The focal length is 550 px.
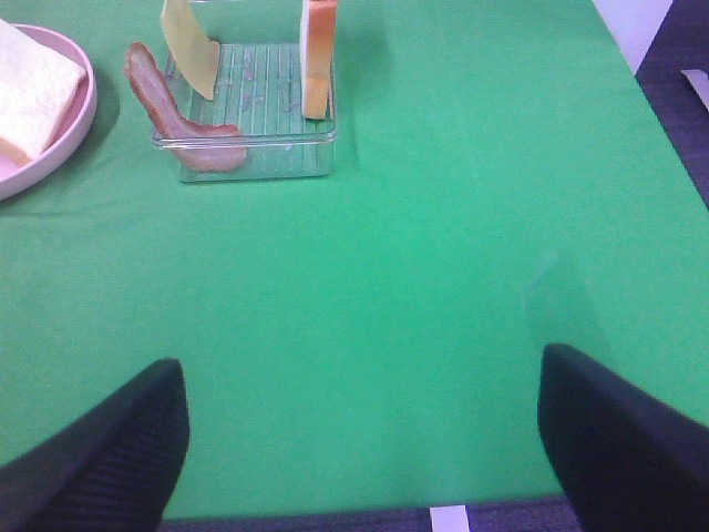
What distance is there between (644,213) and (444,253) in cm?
15.7

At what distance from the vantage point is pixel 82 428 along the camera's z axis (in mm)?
88

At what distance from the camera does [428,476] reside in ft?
1.03

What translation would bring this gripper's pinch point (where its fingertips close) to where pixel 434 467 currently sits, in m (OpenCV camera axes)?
(0.046, 0.095, 0.197)

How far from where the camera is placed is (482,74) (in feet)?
1.68

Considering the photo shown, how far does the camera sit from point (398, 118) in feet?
1.57

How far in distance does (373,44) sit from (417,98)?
84mm

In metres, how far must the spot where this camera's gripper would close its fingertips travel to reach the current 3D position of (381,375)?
0.23

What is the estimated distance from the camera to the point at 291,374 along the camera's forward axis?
0.35 m

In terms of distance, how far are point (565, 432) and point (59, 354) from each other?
0.34m

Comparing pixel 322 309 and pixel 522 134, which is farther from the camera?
pixel 522 134

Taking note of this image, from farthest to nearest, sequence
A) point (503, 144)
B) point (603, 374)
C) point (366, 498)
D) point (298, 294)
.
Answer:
1. point (503, 144)
2. point (298, 294)
3. point (366, 498)
4. point (603, 374)

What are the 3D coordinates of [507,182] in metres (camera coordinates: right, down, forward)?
(0.121, -0.050, 0.438)

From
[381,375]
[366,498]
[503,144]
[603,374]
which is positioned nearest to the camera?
[603,374]

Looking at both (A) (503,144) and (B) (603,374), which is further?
(A) (503,144)

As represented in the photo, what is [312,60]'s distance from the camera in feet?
1.38

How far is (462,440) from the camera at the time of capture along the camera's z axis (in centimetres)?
32.6

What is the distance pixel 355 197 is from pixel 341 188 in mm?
14

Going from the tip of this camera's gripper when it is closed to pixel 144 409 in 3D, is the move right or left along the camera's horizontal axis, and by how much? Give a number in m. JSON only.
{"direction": "left", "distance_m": 0.037}

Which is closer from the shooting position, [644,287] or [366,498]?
[366,498]

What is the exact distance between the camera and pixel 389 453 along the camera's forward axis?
32.2 cm

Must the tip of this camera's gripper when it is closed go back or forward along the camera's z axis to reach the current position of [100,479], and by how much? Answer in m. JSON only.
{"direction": "back", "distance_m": 0.038}

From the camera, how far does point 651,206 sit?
1.390ft

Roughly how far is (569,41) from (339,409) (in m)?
0.42

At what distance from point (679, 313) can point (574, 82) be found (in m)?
0.23

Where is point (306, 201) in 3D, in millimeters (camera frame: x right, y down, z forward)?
(-37, -34, 427)

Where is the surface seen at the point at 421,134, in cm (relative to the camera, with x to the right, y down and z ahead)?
(5.7, -9.4, 46.8)
